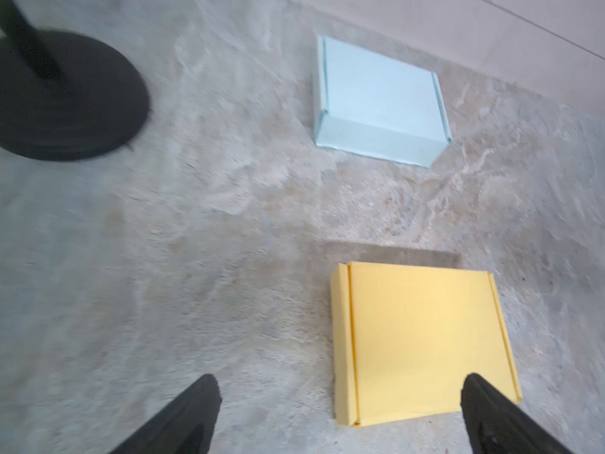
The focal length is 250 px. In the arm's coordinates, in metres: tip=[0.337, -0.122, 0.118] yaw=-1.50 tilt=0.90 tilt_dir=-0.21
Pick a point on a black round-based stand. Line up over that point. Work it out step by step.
Black round-based stand: at (68, 92)
Going straight down, the gripper lands at: (286, 371)
Gap right in the image ≈ -0.182 m
Gap up in the image ≈ 0.188 m
Image right, in the arm's axes = (cos(yaw), sin(yaw)) = (cos(-1.50), sin(-1.50)) = (0.071, -0.997)
Image up, in the arm's axes = (-sin(yaw), cos(yaw)) = (0.997, 0.071)
Move = gap right × image right + gap up × image up = -0.182 × (0.071, -0.997) + 0.188 × (0.997, 0.071) = (0.175, 0.195) m
Target = tip + move = (0.337, -0.122) + (0.175, 0.195) = (0.512, 0.073) m
Length of the move = √(0.175² + 0.195²) = 0.262 m
Lined up before the move (within 0.02 m)? 0.262 ≥ 0.02, so no
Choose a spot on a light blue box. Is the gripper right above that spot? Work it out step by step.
Light blue box: at (380, 117)
Going straight down, the gripper lands at: (286, 371)
Gap right in the image ≈ 0.074 m
Gap up in the image ≈ 0.223 m
Image right, in the arm's axes = (cos(yaw), sin(yaw)) = (cos(-1.50), sin(-1.50)) = (0.071, -0.997)
Image up, in the arm's axes = (-sin(yaw), cos(yaw)) = (0.997, 0.071)
Move = gap right × image right + gap up × image up = 0.074 × (0.071, -0.997) + 0.223 × (0.997, 0.071) = (0.228, -0.058) m
Target = tip + move = (0.337, -0.122) + (0.228, -0.058) = (0.565, -0.180) m
Length of the move = √(0.228² + (-0.058)²) = 0.235 m
Lined up (within 0.02 m)? 0.235 ≥ 0.02, so no
